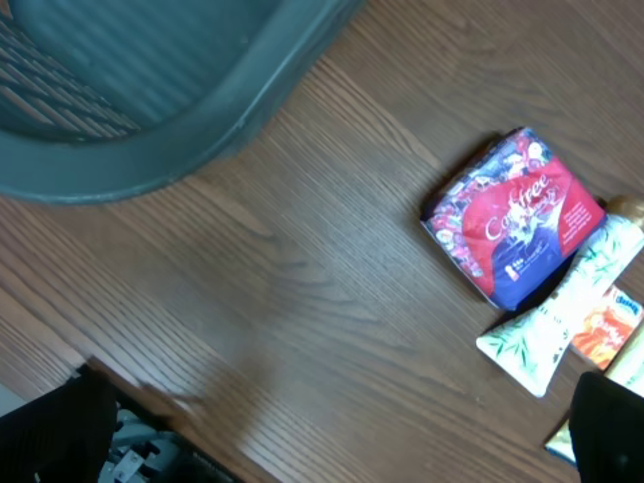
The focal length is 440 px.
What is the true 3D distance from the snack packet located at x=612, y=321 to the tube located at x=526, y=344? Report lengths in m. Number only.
0.099

